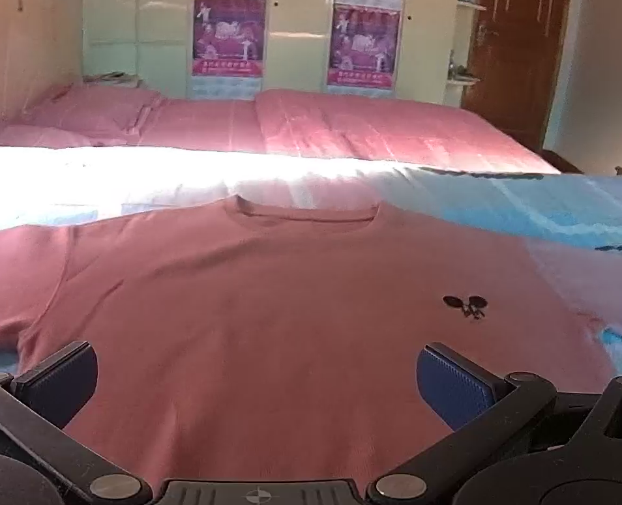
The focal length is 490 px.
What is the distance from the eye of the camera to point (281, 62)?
2617mm

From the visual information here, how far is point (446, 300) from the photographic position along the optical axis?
462 mm

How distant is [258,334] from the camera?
393mm

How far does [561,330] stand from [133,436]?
15.56 inches

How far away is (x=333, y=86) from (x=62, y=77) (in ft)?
4.994

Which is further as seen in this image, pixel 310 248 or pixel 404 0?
pixel 404 0

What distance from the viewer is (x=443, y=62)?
2789 millimetres

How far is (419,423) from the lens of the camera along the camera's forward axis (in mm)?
330

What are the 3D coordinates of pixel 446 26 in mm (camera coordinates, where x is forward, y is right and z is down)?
(2671, 858, -1362)

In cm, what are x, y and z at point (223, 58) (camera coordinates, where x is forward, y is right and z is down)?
(254.5, -47.7, -108.7)

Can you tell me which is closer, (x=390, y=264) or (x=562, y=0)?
(x=390, y=264)

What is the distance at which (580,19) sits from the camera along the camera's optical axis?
3.155 meters

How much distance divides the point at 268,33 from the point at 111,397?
2577 millimetres

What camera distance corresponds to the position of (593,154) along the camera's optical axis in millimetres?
3254

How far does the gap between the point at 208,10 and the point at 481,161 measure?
1760 mm

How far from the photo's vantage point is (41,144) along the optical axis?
1279 millimetres

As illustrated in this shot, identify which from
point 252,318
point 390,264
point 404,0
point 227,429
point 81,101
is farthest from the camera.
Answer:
point 404,0

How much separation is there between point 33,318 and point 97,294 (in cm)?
6.5

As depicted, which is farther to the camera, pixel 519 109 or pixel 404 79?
pixel 519 109

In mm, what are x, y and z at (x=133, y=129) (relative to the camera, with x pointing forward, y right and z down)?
(1639, -637, -442)

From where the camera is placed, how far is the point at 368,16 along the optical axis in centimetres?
256.6

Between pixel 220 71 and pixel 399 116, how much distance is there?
1.198 metres

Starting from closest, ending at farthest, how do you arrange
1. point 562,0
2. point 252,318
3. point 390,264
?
point 252,318 < point 390,264 < point 562,0
